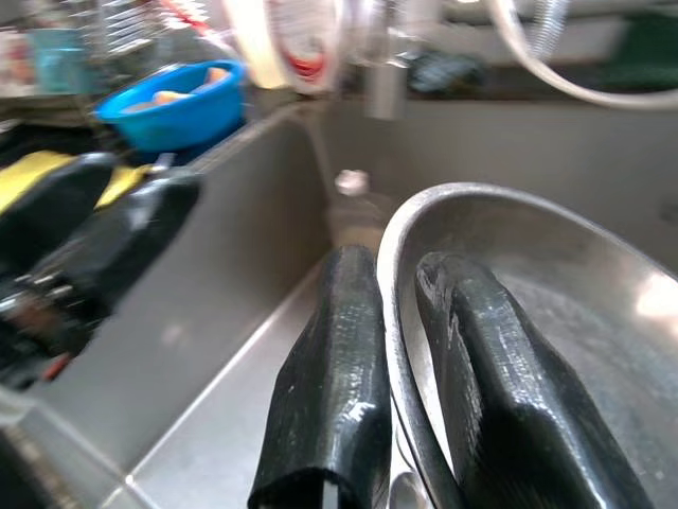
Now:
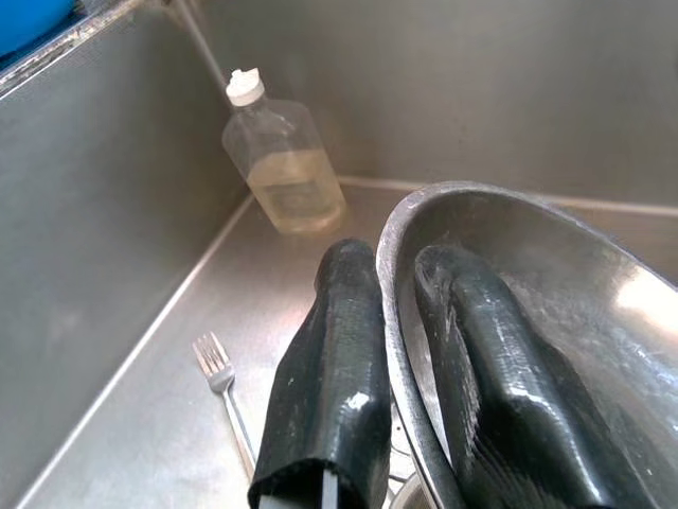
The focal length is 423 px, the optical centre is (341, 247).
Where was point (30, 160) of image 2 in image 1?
[202, 214]
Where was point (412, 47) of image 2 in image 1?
[475, 171]
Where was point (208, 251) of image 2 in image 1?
[290, 294]
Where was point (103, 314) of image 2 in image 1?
[217, 330]
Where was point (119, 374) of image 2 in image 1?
[216, 379]
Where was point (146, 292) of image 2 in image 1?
[246, 318]
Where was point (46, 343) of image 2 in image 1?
[180, 344]
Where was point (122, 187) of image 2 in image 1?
[248, 238]
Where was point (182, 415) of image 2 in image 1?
hidden
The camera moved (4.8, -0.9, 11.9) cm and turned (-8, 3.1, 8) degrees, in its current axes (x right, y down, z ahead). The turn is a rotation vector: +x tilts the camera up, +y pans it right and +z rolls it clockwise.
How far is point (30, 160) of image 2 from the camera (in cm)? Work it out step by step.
In image 1: (202, 214)
Lens distortion: small
Corrected for the turn = (202, 214) rotated by (8, -3.1, -8) degrees = (166, 175)
Parallax in x = 166 - 30 = 136 px
Pixels from centre = 166 - 341 = -175 px
Depth = (focal length * move right - pixels from centre * move ahead) / parallax = (423 * 4.8 - (-175) * 11.9) / 136 = (2030.4 - (-2082.5)) / 136 = 4112.9 / 136 = 30.2 cm
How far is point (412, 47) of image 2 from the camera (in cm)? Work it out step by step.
In image 1: (475, 171)
Lens distortion: small
Corrected for the turn = (475, 171) rotated by (8, -3.1, -8) degrees = (439, 93)
Parallax in y = 93 - 47 = 46 px
Pixels from centre = 93 - 247 = -154 px
Depth = (focal length * move down - pixels from centre * move ahead) / parallax = (423 * (-0.9) - (-154) * 11.9) / 46 = (-380.7 - (-1832.6)) / 46 = 1451.9 / 46 = 31.6 cm
